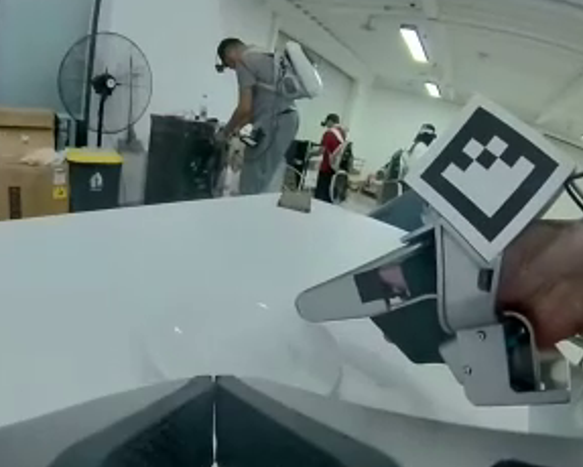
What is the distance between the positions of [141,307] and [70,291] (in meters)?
0.075

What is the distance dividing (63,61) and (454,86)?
20.189 ft

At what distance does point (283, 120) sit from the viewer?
1987mm

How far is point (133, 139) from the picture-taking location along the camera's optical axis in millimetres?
2438

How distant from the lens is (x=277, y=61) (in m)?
1.780

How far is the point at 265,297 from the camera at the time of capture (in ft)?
1.133

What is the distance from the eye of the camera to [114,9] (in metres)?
1.933

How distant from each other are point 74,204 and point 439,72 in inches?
229.15

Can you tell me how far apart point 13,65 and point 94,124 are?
89.0cm

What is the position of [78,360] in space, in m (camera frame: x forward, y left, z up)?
(0.183, 0.154, -0.098)

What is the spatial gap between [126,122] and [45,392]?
111.99 inches

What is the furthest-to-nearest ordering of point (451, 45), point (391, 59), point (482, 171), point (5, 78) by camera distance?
1. point (391, 59)
2. point (451, 45)
3. point (5, 78)
4. point (482, 171)

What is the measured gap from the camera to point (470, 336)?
0.170 m

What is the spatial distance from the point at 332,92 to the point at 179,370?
6.024 metres

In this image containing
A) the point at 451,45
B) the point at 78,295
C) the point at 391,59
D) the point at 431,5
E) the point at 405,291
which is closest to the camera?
the point at 405,291

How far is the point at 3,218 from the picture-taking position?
4.536ft

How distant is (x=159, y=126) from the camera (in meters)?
2.409

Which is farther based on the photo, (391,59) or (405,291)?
(391,59)

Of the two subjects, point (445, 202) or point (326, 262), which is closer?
point (445, 202)

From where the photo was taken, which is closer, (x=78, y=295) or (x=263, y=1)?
(x=78, y=295)

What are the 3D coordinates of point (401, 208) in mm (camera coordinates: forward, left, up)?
(1100, -389, 88)

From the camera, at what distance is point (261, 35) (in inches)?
137.76

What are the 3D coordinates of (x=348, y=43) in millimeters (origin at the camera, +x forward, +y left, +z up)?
(4904, -1105, 3228)
